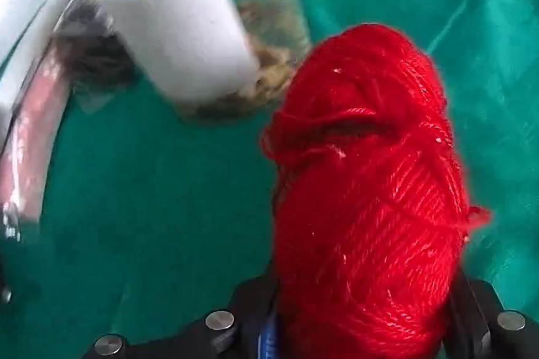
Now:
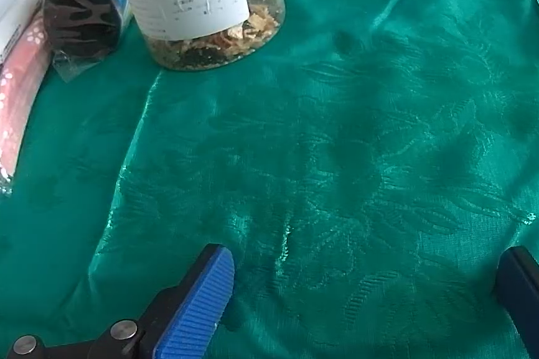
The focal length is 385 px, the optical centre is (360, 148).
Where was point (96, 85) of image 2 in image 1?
[115, 126]
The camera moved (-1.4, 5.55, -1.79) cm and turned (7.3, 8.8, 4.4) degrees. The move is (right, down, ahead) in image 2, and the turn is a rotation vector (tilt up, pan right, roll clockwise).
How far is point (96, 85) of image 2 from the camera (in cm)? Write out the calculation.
In image 1: (115, 126)
Lens distortion: too large to triangulate
Depth by eye: about 17.5 cm
